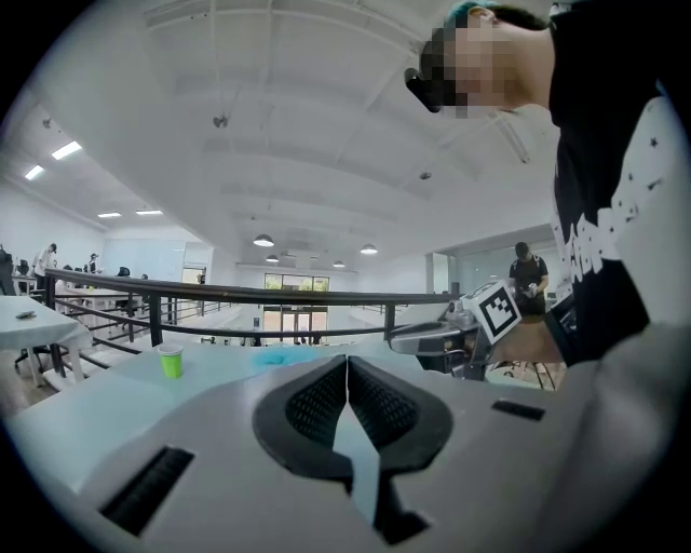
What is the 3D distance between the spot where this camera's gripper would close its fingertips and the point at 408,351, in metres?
0.157

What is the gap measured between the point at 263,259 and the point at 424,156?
6.005m

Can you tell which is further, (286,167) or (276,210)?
(276,210)

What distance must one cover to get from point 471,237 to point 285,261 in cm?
591.2

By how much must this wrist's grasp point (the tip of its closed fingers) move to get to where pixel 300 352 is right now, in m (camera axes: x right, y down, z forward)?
(-0.173, 0.233, 0.470)

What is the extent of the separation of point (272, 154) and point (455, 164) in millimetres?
3767

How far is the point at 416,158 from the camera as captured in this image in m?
2.782

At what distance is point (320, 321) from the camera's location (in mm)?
8244

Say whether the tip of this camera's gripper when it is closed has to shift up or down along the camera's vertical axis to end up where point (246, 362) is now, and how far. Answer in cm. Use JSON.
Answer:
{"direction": "down", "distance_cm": 25.5}

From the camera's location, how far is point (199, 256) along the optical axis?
4.187m

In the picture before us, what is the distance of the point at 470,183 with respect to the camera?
2.988m

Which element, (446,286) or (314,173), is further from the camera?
(446,286)

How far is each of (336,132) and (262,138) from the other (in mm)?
1383

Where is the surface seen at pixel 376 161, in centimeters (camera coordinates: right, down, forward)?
(68.8, -248.0, 303.3)

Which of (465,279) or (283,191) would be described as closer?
(283,191)

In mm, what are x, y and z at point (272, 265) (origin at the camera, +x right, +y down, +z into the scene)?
(-2717, -469, 5933)

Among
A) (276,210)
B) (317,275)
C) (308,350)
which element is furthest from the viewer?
(317,275)

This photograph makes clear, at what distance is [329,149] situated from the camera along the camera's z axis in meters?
2.775

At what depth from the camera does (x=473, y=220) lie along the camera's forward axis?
3083 millimetres

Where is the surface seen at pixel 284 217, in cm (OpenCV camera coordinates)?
(-198.0, -199.6, 509.7)

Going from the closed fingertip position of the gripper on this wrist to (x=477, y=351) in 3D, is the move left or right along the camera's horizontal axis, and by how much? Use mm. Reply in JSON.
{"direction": "right", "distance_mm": 181}

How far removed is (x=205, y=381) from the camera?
1.071 ft

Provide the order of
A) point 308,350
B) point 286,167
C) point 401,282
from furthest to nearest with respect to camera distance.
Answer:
point 401,282
point 286,167
point 308,350

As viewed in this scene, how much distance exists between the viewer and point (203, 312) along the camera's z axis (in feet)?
12.092

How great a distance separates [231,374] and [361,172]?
4147 mm

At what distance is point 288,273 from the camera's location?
606.9 cm

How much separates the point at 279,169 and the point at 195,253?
3.789m
